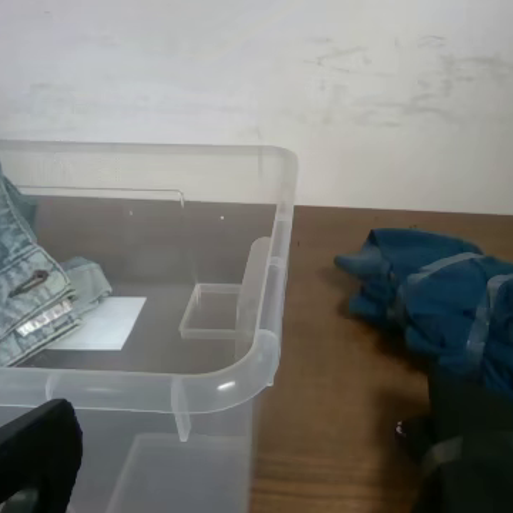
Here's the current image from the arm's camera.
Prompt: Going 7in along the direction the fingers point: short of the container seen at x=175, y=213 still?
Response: Yep

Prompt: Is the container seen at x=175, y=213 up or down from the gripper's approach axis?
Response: Down

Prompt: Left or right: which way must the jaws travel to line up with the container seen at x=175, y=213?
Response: left

